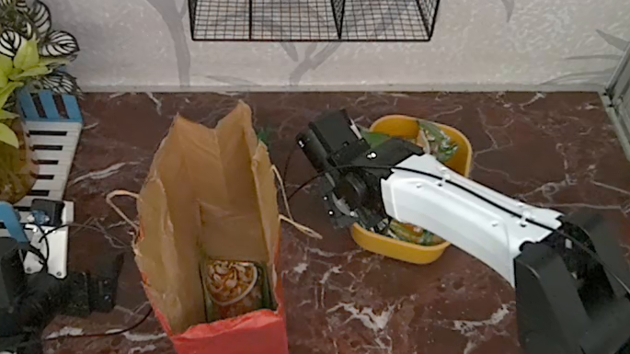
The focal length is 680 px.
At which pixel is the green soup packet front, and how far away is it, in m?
(234, 287), 0.959 m
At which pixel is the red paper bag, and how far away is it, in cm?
(212, 224), 102.0 cm
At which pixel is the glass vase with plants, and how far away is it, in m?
(5, 41), 0.899 m
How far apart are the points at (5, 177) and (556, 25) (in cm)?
95.9
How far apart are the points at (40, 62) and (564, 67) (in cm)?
92.0
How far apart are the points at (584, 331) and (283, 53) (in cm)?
77.6
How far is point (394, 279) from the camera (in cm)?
99.2
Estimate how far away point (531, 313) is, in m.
0.554
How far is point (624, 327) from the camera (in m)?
0.563
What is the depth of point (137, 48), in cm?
120.5
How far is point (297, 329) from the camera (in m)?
0.942
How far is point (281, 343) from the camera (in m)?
0.710
